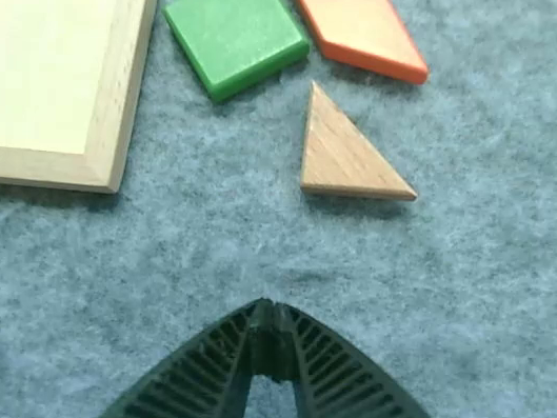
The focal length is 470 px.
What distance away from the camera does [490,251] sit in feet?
0.471

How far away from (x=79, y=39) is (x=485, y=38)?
137mm

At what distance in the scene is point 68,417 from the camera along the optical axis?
0.140 m

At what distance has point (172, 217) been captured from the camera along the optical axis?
0.152 m

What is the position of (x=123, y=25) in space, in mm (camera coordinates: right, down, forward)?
(-50, -60, 160)

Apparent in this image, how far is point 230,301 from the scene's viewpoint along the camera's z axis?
145mm

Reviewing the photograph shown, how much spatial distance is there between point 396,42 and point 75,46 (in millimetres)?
106

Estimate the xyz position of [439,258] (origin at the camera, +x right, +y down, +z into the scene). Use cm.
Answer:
(5.0, 1.5, 14.4)

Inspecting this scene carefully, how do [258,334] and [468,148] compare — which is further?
[468,148]

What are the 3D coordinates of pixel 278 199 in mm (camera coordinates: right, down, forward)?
(0, -3, 152)

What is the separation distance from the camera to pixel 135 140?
160 millimetres

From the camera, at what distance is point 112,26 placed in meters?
0.161

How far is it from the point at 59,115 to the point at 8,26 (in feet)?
0.129

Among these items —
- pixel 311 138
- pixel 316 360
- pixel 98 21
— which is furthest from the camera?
pixel 98 21

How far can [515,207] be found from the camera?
14.6 centimetres

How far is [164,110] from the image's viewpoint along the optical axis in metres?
0.162

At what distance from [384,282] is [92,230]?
3.66 inches

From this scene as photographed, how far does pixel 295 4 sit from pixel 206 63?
0.040 meters

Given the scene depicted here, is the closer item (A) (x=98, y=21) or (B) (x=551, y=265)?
(B) (x=551, y=265)

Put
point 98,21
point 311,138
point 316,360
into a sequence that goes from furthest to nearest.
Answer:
point 98,21, point 311,138, point 316,360

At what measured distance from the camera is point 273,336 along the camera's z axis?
0.368ft

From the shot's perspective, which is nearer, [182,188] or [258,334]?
[258,334]

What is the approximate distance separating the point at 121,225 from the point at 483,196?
115mm
